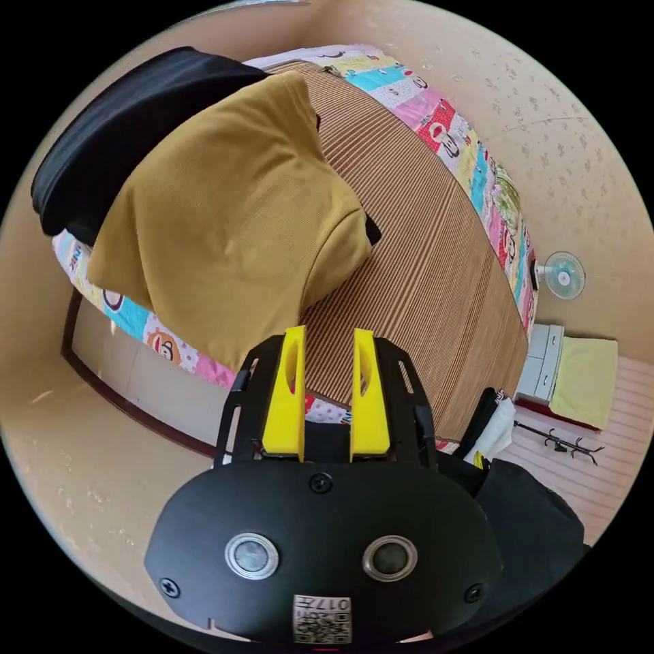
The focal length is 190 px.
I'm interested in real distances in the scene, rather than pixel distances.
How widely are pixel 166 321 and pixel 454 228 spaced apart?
0.64 meters

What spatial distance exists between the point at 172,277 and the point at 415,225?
0.45 metres

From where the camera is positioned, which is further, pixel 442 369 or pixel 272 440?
pixel 442 369

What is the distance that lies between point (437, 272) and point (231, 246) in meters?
0.44

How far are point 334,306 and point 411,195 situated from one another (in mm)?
327

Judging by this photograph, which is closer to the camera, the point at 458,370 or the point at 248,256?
the point at 248,256

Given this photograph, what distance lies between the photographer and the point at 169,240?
11.8cm

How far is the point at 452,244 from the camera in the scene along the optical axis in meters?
0.42

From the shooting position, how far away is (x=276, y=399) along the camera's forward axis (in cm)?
7.7

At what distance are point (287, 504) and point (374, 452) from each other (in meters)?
0.04

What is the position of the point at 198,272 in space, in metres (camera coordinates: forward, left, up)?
(0.145, 0.119, 0.056)

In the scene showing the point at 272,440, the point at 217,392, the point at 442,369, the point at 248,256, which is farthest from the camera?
the point at 217,392

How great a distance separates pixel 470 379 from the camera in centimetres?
54.7

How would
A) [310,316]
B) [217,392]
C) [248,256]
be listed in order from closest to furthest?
1. [248,256]
2. [310,316]
3. [217,392]

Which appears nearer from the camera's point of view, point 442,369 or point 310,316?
point 310,316

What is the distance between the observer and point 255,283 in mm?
170

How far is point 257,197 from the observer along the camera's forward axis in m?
0.15

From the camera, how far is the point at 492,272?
54.8 cm

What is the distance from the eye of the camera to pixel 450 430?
1.782ft

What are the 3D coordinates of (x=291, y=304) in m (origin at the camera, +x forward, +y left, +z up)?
(0.186, 0.039, 0.029)

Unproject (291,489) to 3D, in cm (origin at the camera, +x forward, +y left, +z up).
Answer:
(4.3, 1.1, -4.4)

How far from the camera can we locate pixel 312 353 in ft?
1.05

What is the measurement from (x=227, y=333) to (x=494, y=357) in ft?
2.99
